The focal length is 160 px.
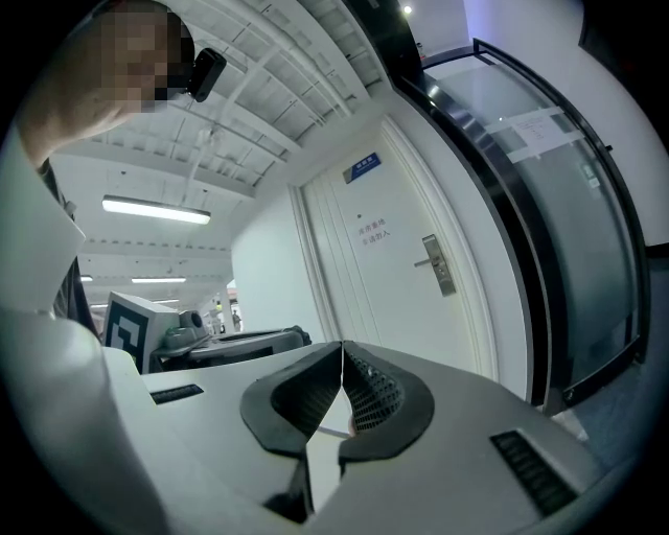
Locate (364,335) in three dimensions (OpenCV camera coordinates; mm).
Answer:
(177, 447, 938)

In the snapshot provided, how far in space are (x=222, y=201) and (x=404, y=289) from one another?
89.28 inches

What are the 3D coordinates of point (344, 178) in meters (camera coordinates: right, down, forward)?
(0.059, -0.626, 1.049)

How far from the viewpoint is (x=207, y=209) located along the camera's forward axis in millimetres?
1717

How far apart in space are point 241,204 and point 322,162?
1345 mm

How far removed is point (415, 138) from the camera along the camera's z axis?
75.1 centimetres

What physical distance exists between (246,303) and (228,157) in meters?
1.597

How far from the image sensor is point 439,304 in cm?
72.0

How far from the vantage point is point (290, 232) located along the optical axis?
128.0 cm

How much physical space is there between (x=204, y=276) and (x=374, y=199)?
3.972 m

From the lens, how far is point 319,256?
1.142 m

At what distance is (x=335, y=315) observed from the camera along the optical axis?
3.463 ft

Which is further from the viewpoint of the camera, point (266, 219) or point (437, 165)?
point (266, 219)

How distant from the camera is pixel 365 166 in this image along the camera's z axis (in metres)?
0.964

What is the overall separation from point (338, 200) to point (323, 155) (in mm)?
459

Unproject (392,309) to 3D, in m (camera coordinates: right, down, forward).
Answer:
(0.321, 0.255, 0.853)

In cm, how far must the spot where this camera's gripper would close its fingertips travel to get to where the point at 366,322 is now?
90.3

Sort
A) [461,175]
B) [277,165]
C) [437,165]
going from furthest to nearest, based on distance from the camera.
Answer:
[277,165], [437,165], [461,175]

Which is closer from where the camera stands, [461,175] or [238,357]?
[238,357]

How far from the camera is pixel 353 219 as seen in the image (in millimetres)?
1003

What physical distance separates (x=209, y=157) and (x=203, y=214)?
0.587 metres

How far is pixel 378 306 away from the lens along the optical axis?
0.896 metres

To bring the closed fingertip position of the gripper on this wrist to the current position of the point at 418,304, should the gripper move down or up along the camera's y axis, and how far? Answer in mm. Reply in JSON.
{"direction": "down", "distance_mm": 159}

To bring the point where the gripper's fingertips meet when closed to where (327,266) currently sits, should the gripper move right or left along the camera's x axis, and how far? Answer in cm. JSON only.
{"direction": "left", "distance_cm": 5.2}

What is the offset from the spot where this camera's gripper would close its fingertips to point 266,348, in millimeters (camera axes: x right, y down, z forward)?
(-55, 20, 16)

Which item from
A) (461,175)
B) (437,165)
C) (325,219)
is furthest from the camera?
(325,219)

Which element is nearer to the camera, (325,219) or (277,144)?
(325,219)
